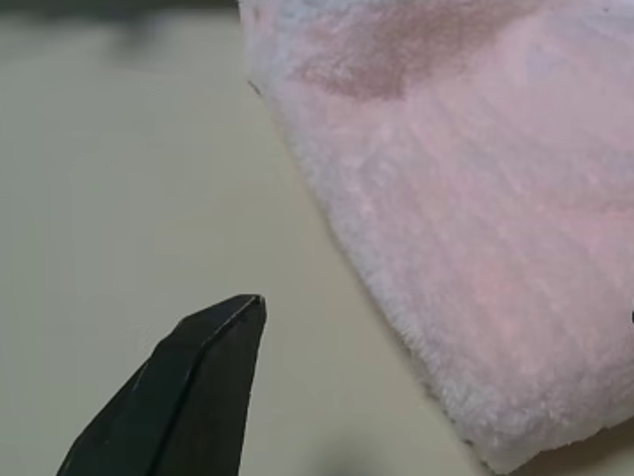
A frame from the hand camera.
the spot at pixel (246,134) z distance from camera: 24.1 centimeters
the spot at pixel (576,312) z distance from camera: 13.4 centimeters
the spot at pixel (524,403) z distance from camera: 12.6 centimeters
